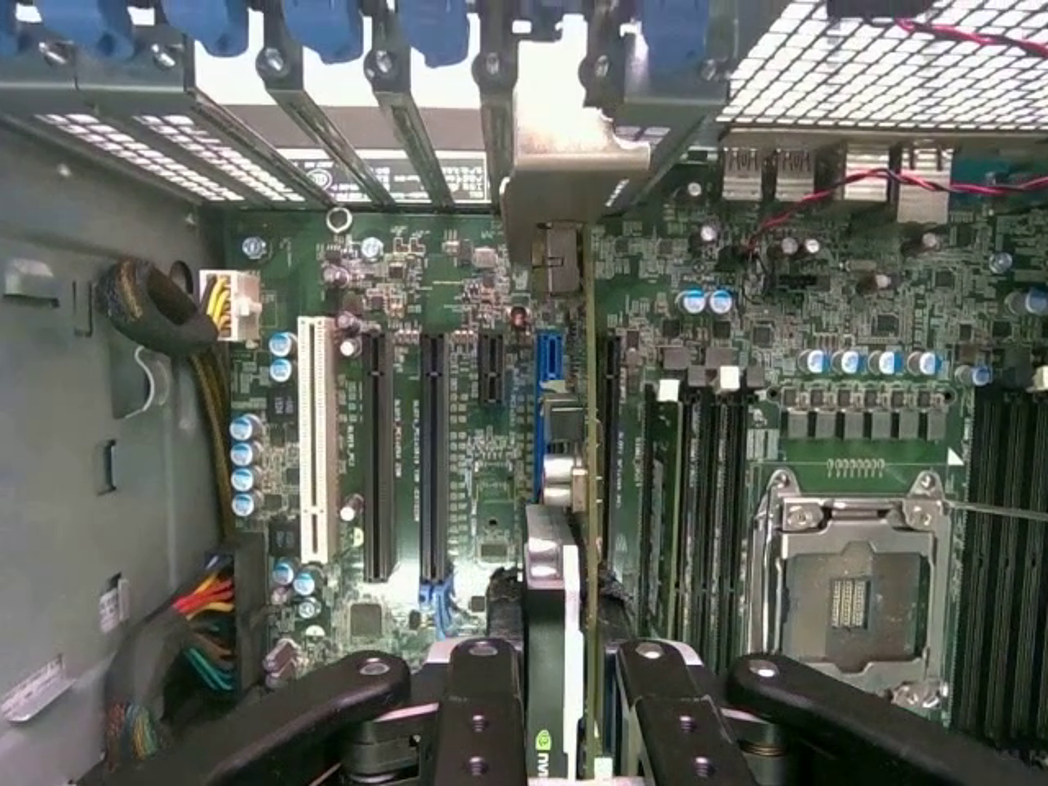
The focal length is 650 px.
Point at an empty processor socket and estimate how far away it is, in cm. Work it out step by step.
Location: (850, 590)
Endpoints: (752, 580), (947, 582)
Span in the image = √((947 − 752)² + (582 − 580)²) = 195 px
Actual span ≈ 7.6 cm
Depth = focal length × actual span / span in the image = 650 × 7.6 / 195 = 25.3 cm
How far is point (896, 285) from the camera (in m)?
0.234
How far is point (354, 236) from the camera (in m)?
0.229
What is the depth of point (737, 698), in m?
0.096
